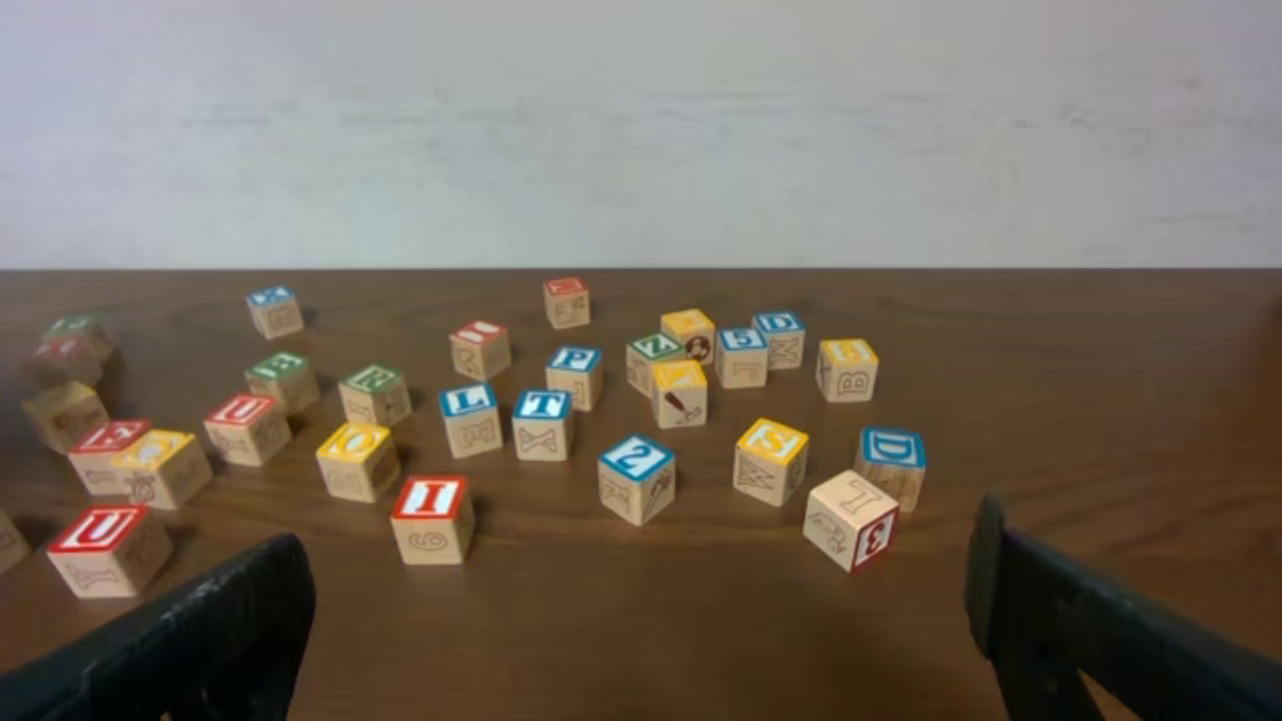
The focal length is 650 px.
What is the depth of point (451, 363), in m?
0.482
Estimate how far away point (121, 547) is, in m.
0.292
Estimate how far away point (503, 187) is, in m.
0.592
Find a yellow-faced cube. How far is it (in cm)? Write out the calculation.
Pixel: (772, 447)
Edge pixels: (755, 498), (784, 425)
Size in the image = √((784 − 755)² + (498 − 425)²) = 79 px
Real size ≈ 4.2 cm
Depth = focal length × real size / size in the image = 650 × 4.2 / 79 = 34.6 cm
